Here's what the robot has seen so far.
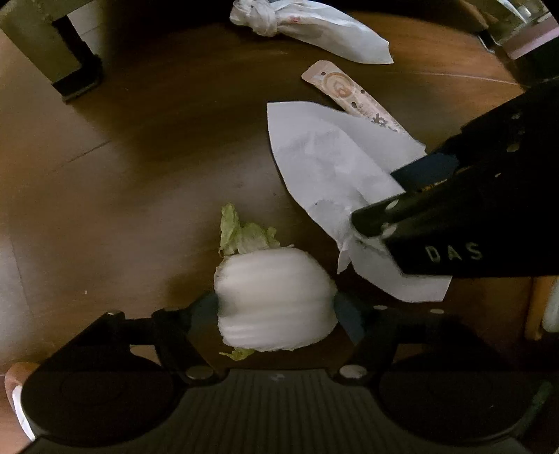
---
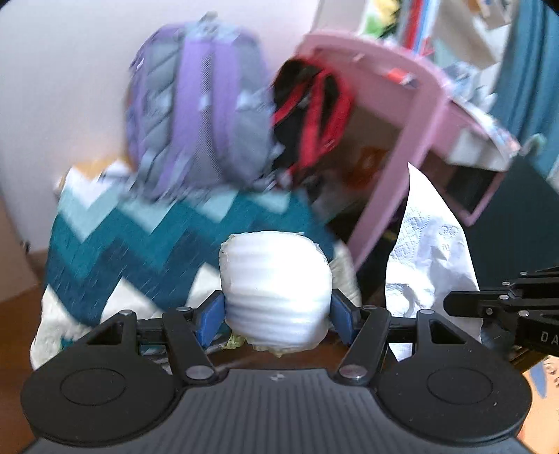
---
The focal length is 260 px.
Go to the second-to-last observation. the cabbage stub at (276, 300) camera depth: 0.126 meters
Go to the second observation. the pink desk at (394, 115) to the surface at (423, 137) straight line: 0.094 meters
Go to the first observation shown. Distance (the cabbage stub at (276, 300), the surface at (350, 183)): 0.087 meters
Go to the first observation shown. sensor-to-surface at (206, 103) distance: 0.149 meters
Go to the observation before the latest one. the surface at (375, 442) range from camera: 0.036 meters
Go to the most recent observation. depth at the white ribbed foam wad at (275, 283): 0.121 meters
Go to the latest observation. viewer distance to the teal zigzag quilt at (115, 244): 0.404 meters
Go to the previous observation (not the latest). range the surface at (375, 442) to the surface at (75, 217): 0.181 meters
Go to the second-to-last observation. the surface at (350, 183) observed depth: 0.161 meters
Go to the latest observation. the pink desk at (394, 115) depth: 0.464 meters
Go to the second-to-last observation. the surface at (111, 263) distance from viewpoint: 0.134 meters
